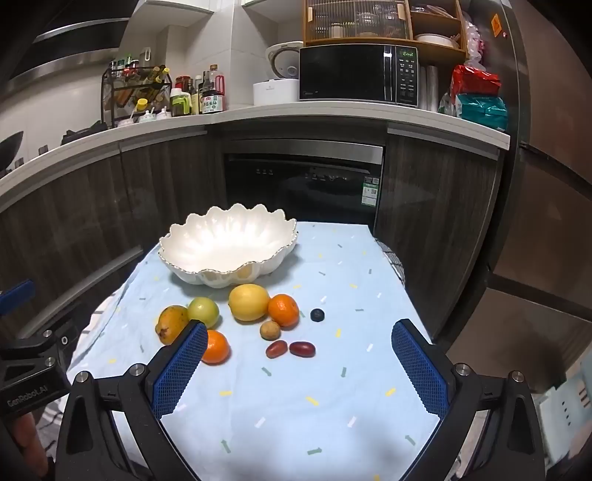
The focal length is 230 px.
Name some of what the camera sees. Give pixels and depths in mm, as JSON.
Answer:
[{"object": "single blueberry", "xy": [317, 315], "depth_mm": 321}, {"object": "built-in dishwasher", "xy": [303, 185], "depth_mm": 689}, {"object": "microwave", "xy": [357, 76], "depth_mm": 577}, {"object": "mandarin", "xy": [215, 347], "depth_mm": 246}, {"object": "large yellow lemon", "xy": [249, 302], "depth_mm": 301}]

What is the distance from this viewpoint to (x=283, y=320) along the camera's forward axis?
29.7 cm

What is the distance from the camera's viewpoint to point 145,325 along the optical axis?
0.291 m

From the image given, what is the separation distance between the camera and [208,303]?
29.5cm

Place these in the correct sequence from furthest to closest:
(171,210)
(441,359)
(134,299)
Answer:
1. (171,210)
2. (134,299)
3. (441,359)

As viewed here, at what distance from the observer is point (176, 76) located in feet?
2.540

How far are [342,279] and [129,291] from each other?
0.413 m

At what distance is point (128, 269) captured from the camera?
588 millimetres

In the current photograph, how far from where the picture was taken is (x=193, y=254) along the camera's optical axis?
0.460m

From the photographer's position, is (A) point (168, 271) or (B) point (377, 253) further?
(B) point (377, 253)

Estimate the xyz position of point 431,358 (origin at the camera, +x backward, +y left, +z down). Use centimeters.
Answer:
(-7.2, -5.2, 4.1)

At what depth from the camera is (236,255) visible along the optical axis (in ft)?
1.540

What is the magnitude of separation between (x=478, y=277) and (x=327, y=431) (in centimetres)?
57.4

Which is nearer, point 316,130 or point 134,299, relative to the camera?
point 134,299

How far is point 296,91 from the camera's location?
77.8cm

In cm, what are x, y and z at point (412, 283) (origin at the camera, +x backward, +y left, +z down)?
(-66.0, -36.2, 9.3)

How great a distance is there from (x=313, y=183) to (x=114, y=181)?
610 millimetres

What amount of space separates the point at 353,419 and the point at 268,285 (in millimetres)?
263
